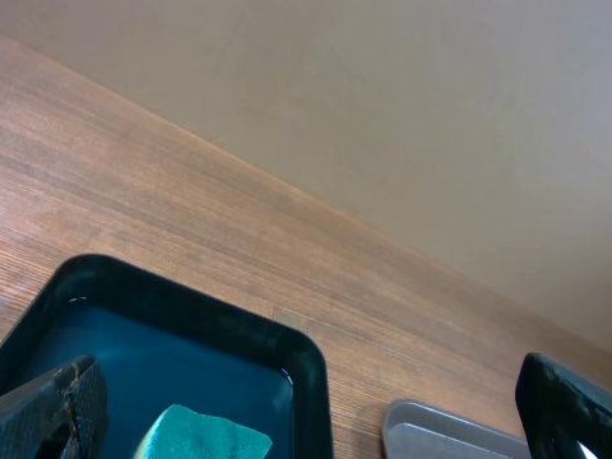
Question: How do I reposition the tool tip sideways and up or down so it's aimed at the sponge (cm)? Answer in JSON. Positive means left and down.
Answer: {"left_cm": 6.4, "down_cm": 11.9}

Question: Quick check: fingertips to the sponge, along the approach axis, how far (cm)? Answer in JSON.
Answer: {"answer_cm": 7.6}

